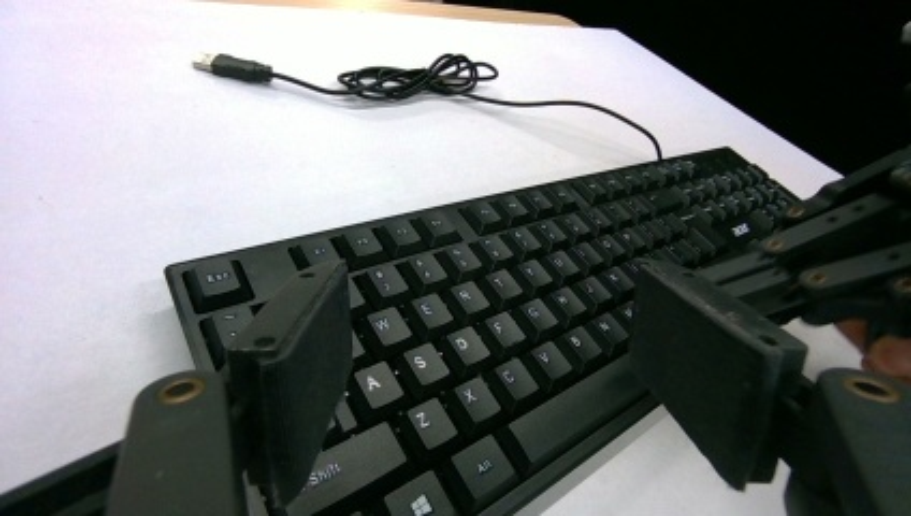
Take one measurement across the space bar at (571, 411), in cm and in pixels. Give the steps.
Physical size ≈ 1.7 cm
Edge pixels: (560, 393), (585, 435)
Apparent size = √((585 - 560)² + (435 - 393)²) = 49 px
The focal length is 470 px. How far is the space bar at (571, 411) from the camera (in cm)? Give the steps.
Distance from the camera = focal length · physical size / apparent size = 470 · 1.7 / 49 = 16.3 cm
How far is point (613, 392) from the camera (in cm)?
18.3
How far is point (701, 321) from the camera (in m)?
0.07
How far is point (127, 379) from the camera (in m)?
0.15
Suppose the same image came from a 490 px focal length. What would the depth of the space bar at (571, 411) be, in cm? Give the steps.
Distance from the camera = focal length · physical size / apparent size = 490 · 1.7 / 49 = 17.0 cm
